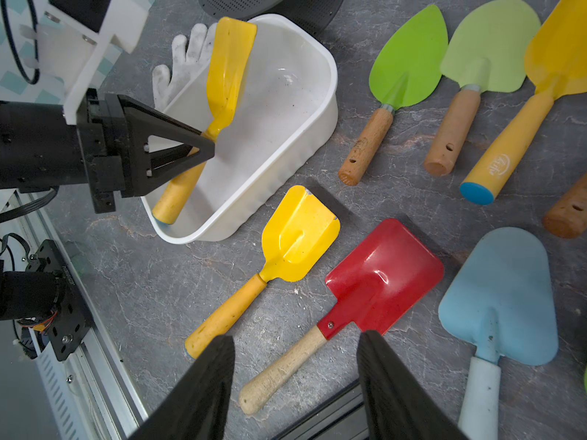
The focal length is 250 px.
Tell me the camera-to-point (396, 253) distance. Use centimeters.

22.5

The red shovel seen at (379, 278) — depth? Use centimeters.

23.3

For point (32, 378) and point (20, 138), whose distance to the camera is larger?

point (32, 378)

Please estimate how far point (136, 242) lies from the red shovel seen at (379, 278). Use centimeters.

34.2

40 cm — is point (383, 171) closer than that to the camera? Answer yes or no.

Yes.

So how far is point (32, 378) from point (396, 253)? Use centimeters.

55.0

